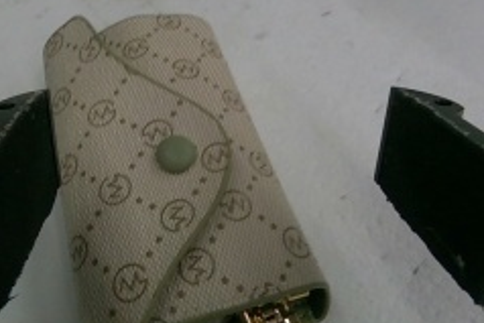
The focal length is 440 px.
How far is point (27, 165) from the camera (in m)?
0.093
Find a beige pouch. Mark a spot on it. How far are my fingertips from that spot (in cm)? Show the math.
Where the fingertips would meet: pixel (217, 165), depth ≈ 11.2 cm
Beige pouch: pixel (202, 287), depth ≈ 9.6 cm
Forward = object depth - fingertip depth = 9.6 - 11.2 = -1.6 cm
Right of the fingertips ≈ -0.4 cm
Down from the fingertips ≈ 2.6 cm
Straight-line distance = sqrt(forward^2 + right^2 + down^2) = sqrt((-1.6)^2 + (-0.4)^2 + 2.6^2) = 3.1 cm
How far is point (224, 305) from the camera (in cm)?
9.5
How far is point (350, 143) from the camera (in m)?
0.150
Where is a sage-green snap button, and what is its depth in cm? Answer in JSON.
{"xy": [175, 149], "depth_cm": 10.8}
